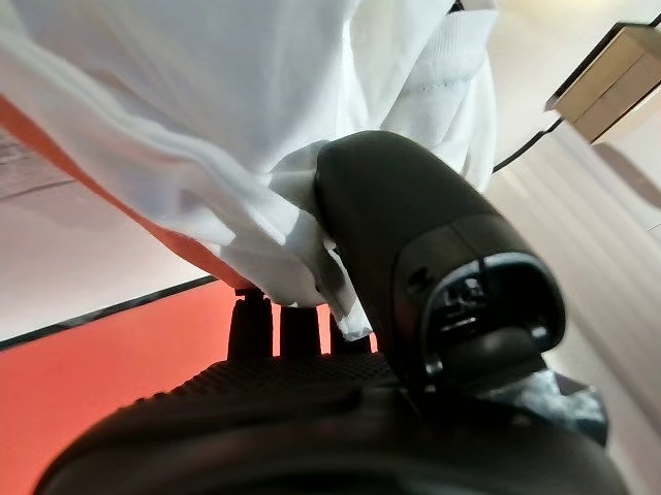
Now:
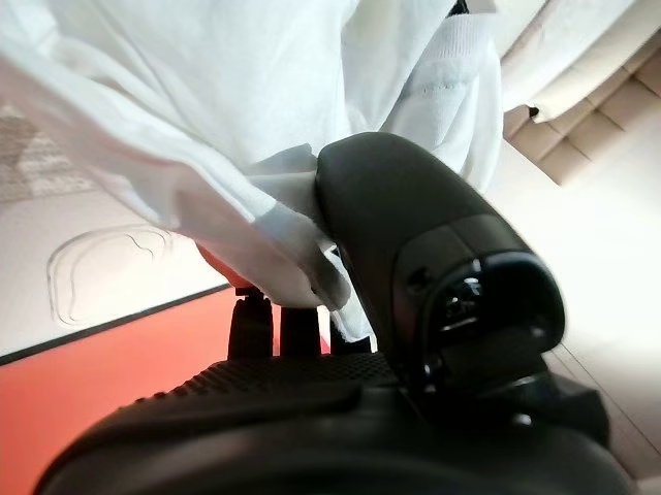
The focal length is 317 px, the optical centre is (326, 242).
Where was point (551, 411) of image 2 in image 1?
on the gripper
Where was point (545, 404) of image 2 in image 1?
on the gripper
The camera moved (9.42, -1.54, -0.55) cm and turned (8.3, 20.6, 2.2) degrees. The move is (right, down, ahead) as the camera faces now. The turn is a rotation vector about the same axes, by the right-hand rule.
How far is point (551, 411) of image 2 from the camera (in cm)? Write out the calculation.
Same point in image 1: it moves with the camera, so can't triangulate
Estimated depth ~ 4.7 cm
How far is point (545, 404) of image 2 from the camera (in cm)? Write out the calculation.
Same point in image 1: it moves with the camera, so can't triangulate
Estimated depth ~ 4.7 cm
